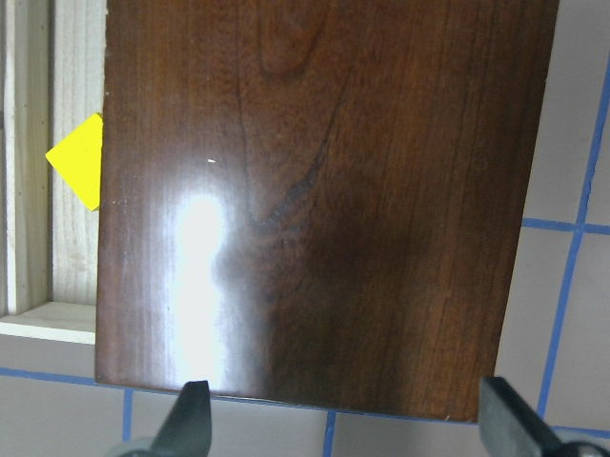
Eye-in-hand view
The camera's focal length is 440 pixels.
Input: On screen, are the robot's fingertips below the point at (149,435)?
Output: no
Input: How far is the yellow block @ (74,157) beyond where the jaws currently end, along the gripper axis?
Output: 0.155 m
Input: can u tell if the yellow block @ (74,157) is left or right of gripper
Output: left
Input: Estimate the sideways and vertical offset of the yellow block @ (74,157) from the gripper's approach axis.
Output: left 0.173 m; up 0.092 m
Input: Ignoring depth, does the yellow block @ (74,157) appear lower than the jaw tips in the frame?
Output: no
